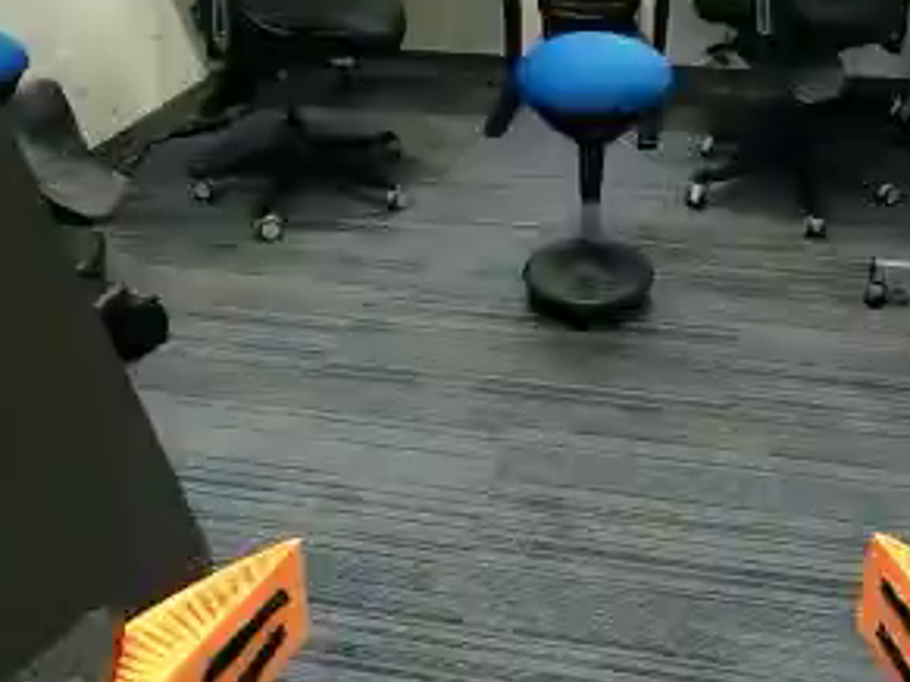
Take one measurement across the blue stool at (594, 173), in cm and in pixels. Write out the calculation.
Physical size: about 61.0 cm
Endpoints: (594, 32), (594, 323)
Size in pixels = 323 - 32 = 291 px
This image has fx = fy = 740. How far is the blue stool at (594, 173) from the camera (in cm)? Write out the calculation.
Distance = focal length * physical size / size in pixels = 740 * 61.0 / 291 = 155.1 cm
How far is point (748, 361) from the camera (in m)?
1.683
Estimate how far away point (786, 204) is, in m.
2.252
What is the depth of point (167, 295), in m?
1.874
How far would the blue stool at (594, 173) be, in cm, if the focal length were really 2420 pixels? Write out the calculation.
Distance = focal length * physical size / size in pixels = 2420 * 61.0 / 291 = 507.3 cm
